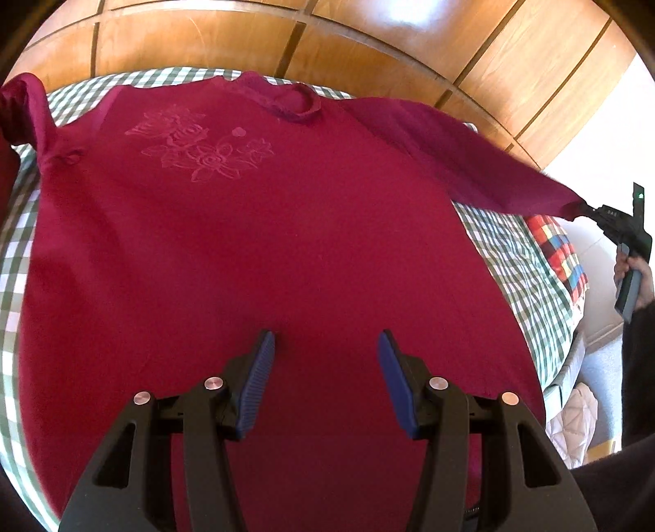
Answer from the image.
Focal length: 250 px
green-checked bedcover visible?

yep

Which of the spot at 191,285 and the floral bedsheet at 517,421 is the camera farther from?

The camera can't see the floral bedsheet from here.

